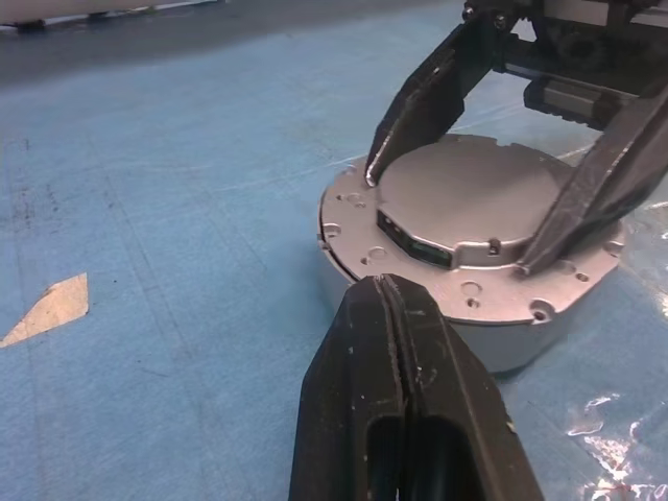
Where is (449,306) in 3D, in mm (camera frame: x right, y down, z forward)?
(31, 14, 109)

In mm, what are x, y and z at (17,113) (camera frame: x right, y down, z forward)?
(-226, -103, 291)

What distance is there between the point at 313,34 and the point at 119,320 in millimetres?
375

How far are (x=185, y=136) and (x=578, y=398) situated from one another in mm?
245

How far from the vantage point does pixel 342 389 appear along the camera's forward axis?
2.33 inches

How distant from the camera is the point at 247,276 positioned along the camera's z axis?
164mm

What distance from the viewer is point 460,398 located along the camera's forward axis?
0.061m

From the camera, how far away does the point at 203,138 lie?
0.254m

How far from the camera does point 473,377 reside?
0.066 meters

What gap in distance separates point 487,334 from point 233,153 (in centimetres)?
18.3

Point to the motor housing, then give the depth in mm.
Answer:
(459, 299), 110 mm

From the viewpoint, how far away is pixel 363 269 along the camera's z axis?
11.8 cm

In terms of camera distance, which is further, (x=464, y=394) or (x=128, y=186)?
(x=128, y=186)

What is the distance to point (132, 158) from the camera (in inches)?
9.39

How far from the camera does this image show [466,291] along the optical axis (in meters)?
0.112

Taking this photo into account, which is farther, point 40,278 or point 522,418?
point 40,278

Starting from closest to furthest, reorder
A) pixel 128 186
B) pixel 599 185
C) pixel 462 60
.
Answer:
1. pixel 599 185
2. pixel 462 60
3. pixel 128 186

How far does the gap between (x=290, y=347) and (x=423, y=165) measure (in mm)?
77
